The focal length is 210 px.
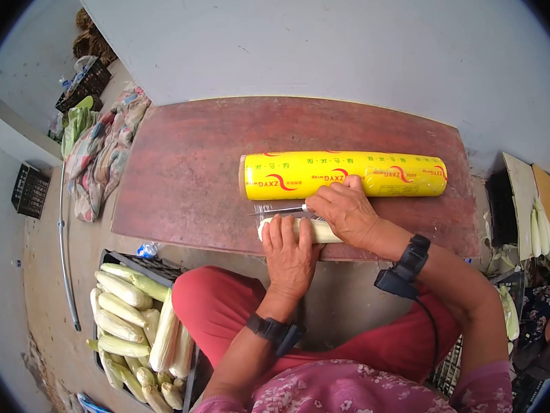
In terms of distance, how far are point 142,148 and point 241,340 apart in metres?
0.532

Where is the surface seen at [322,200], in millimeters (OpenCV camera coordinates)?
(70, -9, 310)

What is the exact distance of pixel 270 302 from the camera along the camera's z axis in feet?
1.073

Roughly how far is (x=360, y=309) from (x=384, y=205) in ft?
1.313

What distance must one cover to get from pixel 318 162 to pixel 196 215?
0.271m

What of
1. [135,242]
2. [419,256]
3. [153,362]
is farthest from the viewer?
[135,242]

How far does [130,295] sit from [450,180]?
827 millimetres

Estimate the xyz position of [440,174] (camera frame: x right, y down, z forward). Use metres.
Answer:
(0.329, -0.067, 0.324)

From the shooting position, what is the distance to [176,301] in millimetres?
300

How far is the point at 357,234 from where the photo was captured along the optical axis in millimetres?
282

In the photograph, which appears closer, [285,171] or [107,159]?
[285,171]

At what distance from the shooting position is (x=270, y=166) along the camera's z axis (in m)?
0.352

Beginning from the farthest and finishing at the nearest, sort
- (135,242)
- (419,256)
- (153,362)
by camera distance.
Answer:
1. (135,242)
2. (153,362)
3. (419,256)

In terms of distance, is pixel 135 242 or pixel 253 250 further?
pixel 135 242

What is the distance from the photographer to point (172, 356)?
0.320m

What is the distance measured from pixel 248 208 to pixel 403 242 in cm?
29.1

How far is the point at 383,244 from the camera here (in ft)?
0.871

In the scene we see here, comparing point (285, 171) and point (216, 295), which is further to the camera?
point (285, 171)

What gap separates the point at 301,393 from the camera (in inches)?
8.09

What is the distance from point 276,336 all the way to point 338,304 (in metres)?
0.383

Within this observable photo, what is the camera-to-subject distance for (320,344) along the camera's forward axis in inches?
22.84

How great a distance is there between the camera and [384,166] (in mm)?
334

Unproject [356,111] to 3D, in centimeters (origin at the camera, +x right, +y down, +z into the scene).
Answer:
(20.5, -24.3, 47.0)
